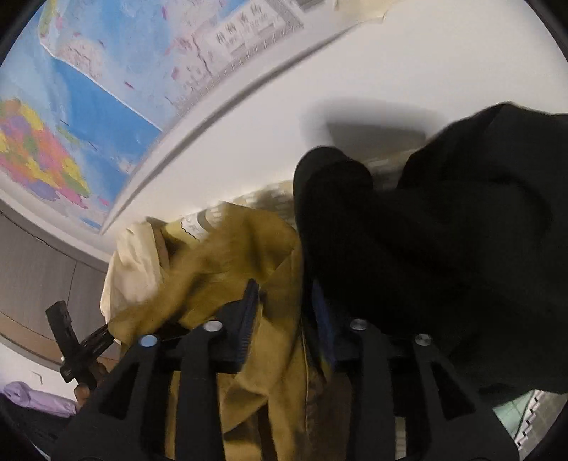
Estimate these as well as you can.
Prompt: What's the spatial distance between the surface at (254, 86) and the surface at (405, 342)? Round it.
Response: ~18 centimeters

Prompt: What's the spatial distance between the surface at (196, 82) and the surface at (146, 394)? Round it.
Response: ~20 centimeters

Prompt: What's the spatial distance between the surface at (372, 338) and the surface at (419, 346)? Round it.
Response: ~2 centimeters

